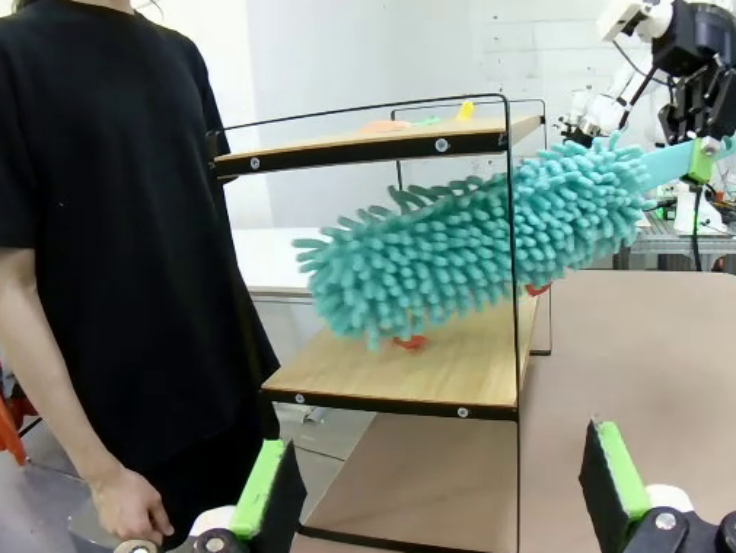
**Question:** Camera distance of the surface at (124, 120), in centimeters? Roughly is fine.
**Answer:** Its depth is about 56 cm.

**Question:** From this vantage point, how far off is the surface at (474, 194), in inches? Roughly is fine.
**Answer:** Looks like 15 in.

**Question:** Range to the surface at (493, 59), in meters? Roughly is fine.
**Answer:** It's 3.31 m away.

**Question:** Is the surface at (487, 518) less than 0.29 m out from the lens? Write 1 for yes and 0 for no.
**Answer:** 0

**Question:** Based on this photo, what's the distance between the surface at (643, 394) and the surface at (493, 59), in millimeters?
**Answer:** Around 3205 mm.

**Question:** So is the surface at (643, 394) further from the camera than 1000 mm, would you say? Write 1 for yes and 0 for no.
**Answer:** 0

